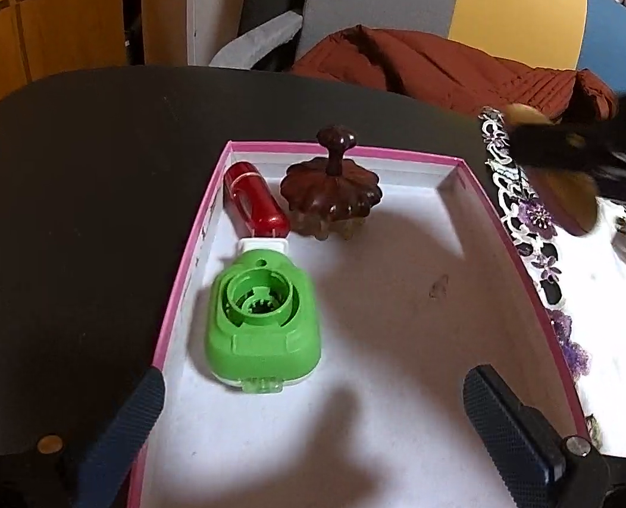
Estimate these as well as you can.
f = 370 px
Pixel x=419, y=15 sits 76 cm from the camera.
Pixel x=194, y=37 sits 118 cm from the camera.
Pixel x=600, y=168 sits 10 cm from the camera.
